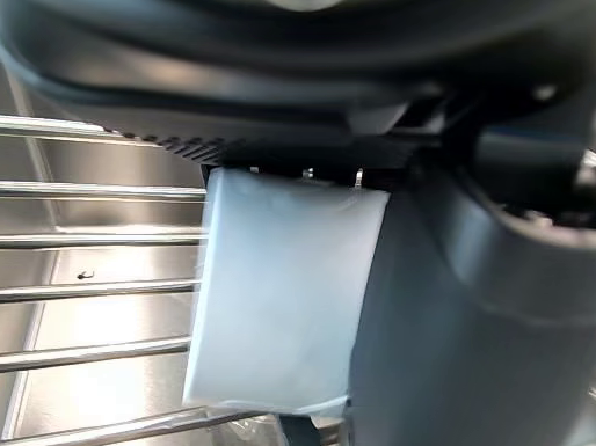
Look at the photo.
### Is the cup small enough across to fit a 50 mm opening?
yes

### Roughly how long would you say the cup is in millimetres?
53

